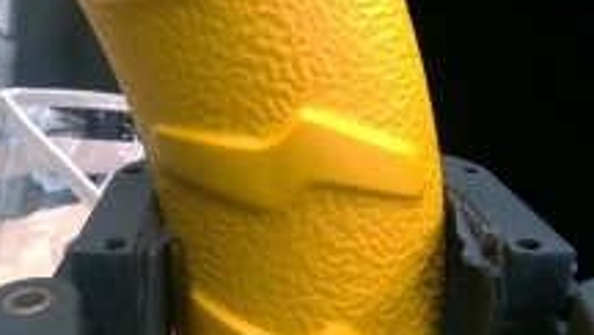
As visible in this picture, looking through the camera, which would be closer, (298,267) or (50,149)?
(298,267)

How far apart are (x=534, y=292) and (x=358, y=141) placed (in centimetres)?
3.1

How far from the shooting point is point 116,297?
2.99 inches

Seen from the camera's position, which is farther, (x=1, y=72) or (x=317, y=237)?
(x=1, y=72)

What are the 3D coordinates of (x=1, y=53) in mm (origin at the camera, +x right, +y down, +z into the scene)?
(-917, -354, 1809)

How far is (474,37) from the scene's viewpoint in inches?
50.46

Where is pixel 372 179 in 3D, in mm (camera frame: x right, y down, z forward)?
(10, 2, 82)

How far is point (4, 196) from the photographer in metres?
0.34

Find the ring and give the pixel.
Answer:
(295, 196)

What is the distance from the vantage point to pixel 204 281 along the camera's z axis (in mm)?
85

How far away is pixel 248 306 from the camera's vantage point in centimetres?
8.3

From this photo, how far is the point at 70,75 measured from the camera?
1.98 meters

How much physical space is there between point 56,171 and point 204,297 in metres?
0.24

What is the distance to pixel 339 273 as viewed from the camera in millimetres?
82

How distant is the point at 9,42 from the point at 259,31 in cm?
198.2

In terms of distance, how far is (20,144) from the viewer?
32.5 cm

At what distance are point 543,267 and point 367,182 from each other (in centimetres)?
2.5

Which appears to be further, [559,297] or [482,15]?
[482,15]
